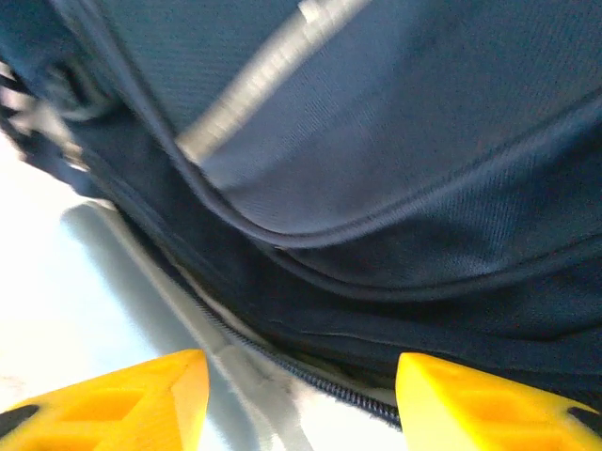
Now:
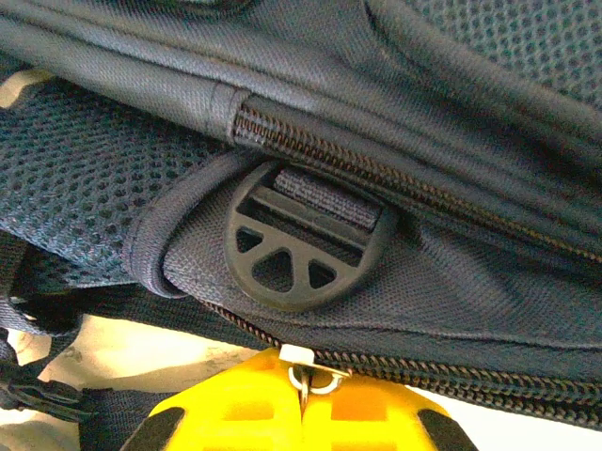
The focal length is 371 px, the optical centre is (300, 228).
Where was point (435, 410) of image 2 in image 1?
on the gripper
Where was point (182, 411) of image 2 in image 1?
on the gripper
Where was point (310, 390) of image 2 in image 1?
moved
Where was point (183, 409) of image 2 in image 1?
on the gripper
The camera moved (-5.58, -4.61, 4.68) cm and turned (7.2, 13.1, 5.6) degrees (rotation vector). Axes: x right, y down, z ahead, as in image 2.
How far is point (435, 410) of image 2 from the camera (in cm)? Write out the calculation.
In image 1: it moves with the camera, so can't triangulate
Depth by eye ~ 6.4 cm
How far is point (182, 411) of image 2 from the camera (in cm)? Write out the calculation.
In image 1: it moves with the camera, so can't triangulate
Depth by eye ~ 6.3 cm
